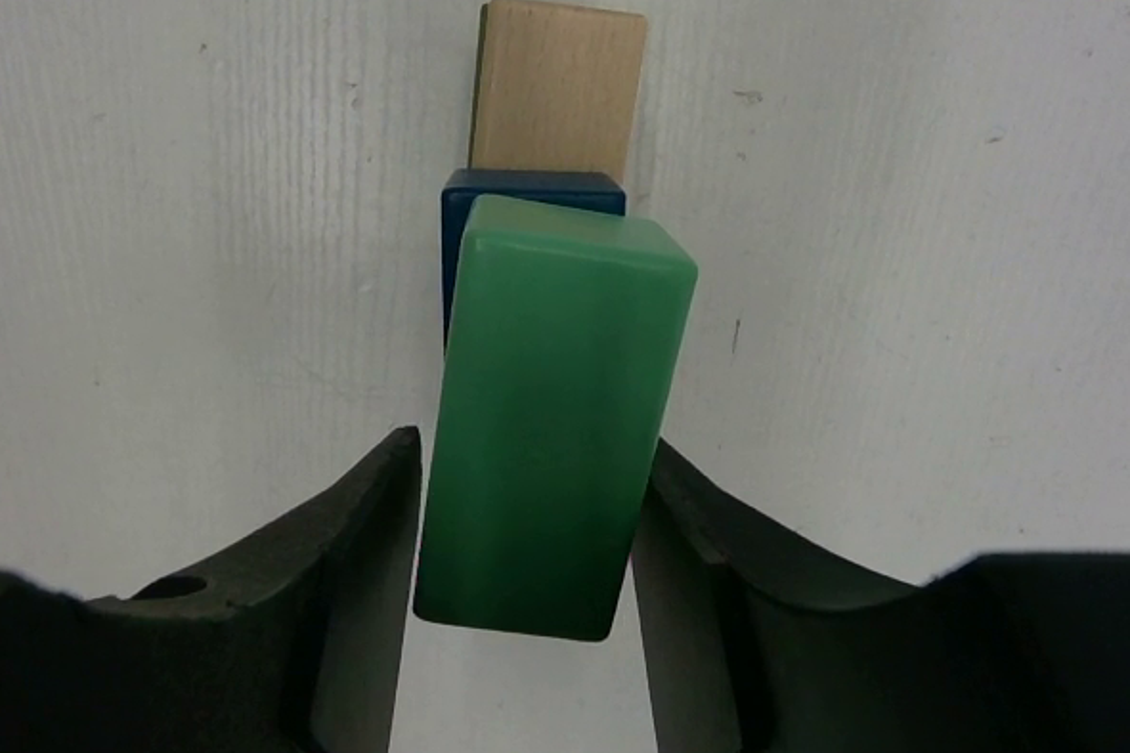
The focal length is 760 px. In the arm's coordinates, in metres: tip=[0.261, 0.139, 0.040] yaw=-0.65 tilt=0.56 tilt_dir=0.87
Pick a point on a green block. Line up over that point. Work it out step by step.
Green block: pixel (570, 299)
Spot straight below the gripper: (526, 425)
Gap right in the picture ≈ 0.005 m
Gap up in the picture ≈ 0.039 m
Picture right, in the arm's axes = (cos(yaw), sin(yaw)) = (cos(-0.65), sin(-0.65)) = (0.796, -0.605)
Picture up, in the arm's axes = (-sin(yaw), cos(yaw)) = (0.605, 0.796)
Move = gap right * picture right + gap up * picture up = 0.005 * (0.796, -0.605) + 0.039 * (0.605, 0.796) = (0.028, 0.028) m
Target = tip + move = (0.261, 0.139) + (0.028, 0.028) = (0.289, 0.167) m
Distance to move = sqrt(0.028^2 + 0.028^2) = 0.040 m
Lined up before the move (within 0.02 m)? 0.040 >= 0.02, so no
